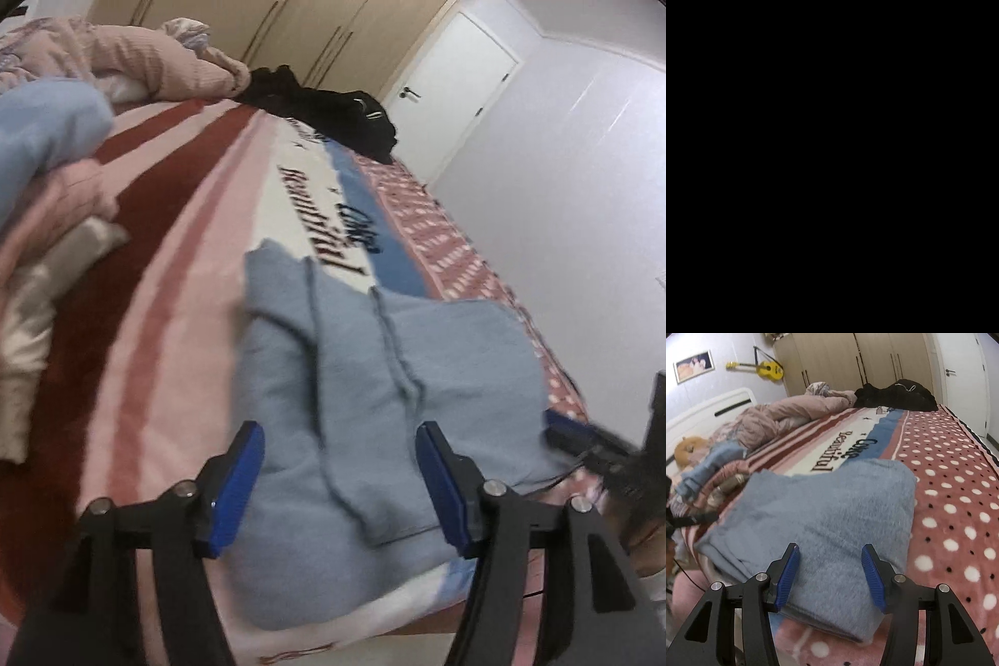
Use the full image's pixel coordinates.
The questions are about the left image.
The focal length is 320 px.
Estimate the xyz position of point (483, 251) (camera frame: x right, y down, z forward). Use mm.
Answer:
(1128, -624, 2111)

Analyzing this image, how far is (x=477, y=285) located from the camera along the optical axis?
0.488 m

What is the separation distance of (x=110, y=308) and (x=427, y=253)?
1.455 ft

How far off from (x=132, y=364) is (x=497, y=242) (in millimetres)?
2371

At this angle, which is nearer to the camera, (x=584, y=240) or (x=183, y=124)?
(x=183, y=124)

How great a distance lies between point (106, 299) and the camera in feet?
0.527

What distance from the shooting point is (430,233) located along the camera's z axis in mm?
574

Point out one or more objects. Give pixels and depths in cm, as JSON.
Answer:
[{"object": "pants", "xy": [383, 410], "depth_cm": 17.4}, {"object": "bed", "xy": [174, 287], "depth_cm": 19.6}]

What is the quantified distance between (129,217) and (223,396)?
0.612ft

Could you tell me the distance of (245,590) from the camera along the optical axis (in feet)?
0.281

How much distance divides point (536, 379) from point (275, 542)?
0.244m

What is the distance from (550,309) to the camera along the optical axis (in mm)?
1555

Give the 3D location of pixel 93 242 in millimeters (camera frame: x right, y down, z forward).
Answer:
(-157, -61, 156)

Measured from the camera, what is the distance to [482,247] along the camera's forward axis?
2.125 m

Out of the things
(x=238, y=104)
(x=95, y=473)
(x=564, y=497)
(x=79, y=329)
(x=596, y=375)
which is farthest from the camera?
(x=596, y=375)

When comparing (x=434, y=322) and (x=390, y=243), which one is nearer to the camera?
(x=434, y=322)

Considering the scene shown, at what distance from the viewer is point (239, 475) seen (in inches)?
3.15

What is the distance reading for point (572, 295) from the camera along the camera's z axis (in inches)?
56.24
